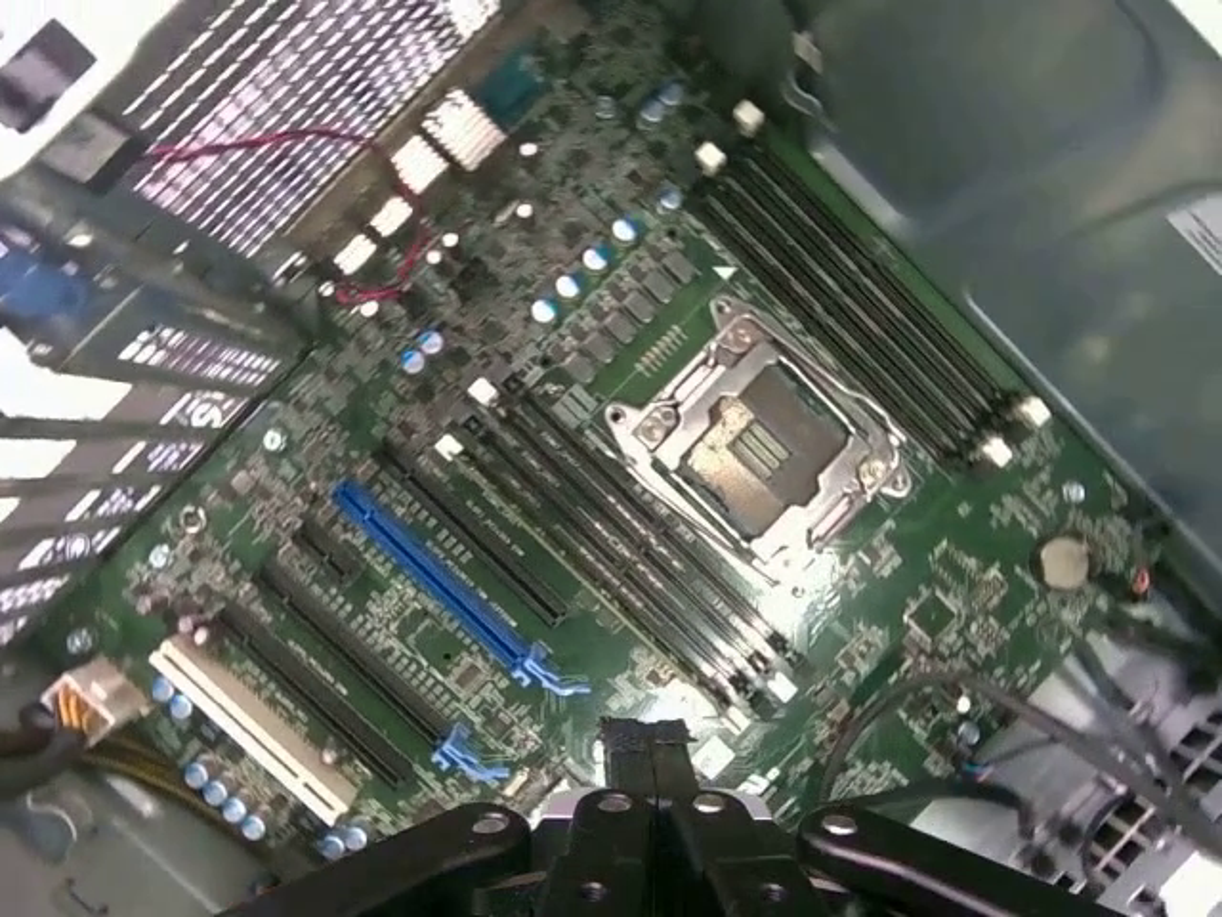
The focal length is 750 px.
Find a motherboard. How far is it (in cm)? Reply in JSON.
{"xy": [669, 453], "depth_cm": 27.2}
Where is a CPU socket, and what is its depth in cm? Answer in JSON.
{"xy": [757, 444], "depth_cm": 28.0}
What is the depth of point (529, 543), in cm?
27.8
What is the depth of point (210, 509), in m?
0.271
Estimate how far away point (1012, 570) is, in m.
0.289
